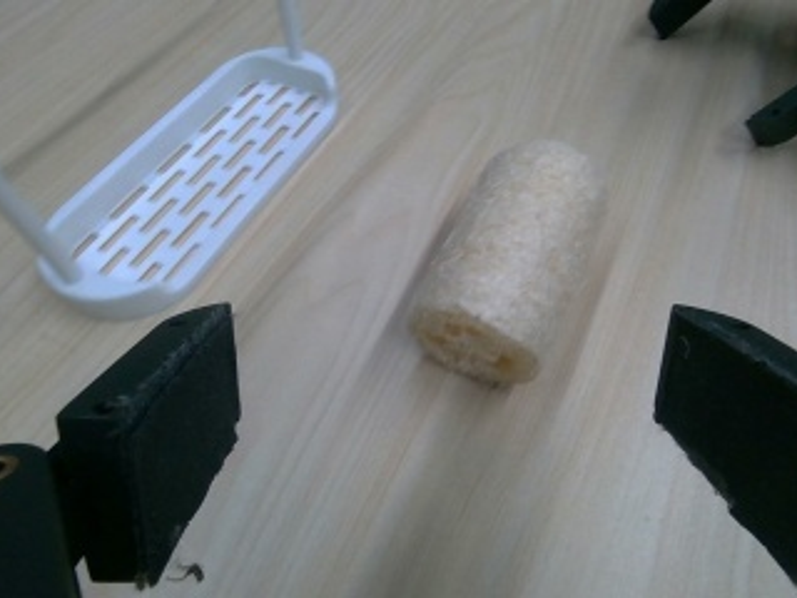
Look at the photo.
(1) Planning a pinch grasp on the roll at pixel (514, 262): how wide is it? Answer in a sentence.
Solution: To grasp the roll at pixel (514, 262), the gripper must open about 1.8 inches.
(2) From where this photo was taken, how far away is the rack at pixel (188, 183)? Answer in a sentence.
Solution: The rack at pixel (188, 183) has a depth from the camera of 9.9 inches.
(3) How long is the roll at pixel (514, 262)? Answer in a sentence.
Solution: The length of the roll at pixel (514, 262) is about 3.5 inches.
